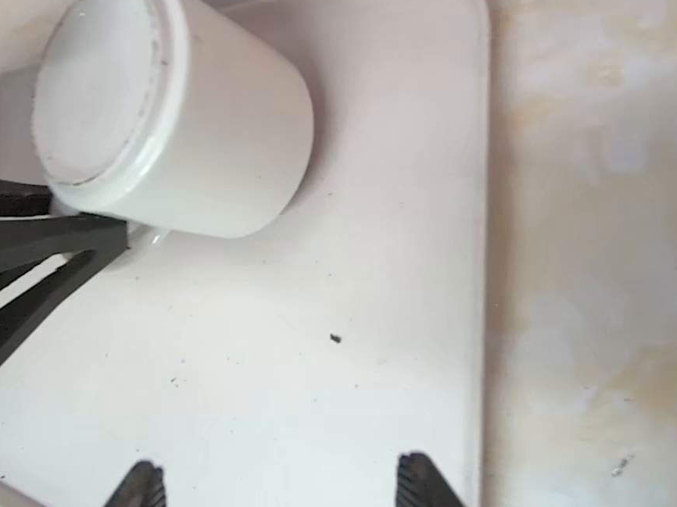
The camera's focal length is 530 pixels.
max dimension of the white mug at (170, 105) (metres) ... 0.109
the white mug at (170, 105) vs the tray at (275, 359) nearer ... white mug
